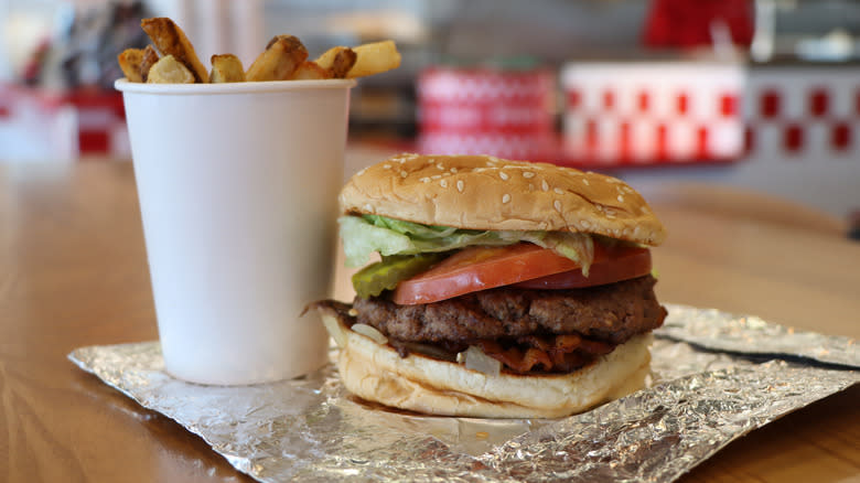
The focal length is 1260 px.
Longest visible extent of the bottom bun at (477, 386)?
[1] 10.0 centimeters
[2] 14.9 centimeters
[1]
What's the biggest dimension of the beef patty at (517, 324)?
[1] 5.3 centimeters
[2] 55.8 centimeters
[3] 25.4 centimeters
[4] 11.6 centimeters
[4]
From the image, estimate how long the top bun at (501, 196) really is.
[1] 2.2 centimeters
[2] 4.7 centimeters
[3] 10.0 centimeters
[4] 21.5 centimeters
[3]
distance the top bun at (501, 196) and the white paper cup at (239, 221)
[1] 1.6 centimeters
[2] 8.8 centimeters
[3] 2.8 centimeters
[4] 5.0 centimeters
[2]
